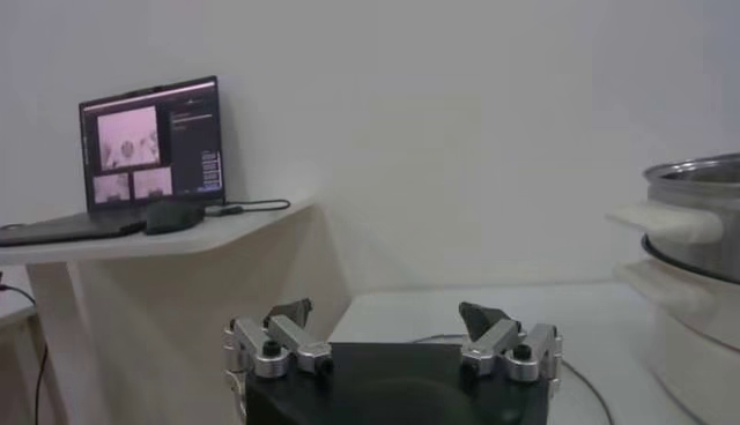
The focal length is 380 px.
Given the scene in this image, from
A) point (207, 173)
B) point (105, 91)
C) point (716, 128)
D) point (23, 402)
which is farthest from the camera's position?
point (23, 402)

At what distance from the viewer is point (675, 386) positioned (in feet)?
1.184

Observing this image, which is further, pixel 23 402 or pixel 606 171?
pixel 23 402

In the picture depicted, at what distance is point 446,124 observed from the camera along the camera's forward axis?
0.683 metres

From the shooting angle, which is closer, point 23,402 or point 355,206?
point 355,206

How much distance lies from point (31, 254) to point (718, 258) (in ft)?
2.462

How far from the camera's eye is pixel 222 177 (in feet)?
2.466

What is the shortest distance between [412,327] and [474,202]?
25.4 centimetres

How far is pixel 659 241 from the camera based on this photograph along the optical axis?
1.171 feet

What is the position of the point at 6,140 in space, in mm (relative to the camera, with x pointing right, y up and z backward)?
(-875, 177, -903)

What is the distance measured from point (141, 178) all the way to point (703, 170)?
924mm

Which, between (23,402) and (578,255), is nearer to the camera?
(578,255)

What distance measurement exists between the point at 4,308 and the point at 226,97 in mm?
833

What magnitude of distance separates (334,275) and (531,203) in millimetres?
402

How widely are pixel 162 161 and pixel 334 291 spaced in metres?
0.445

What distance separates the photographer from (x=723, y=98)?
589mm

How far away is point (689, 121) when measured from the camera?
0.603m

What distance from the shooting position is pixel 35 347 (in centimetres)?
100.3

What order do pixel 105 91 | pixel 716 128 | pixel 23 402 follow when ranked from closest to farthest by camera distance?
pixel 716 128, pixel 105 91, pixel 23 402

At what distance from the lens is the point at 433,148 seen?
695mm

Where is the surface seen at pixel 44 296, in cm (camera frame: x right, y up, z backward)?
(-65.3, -16.3, -75.0)

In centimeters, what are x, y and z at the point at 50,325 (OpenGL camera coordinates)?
(-65.2, -22.5, -76.3)

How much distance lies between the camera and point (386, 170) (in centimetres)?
72.1
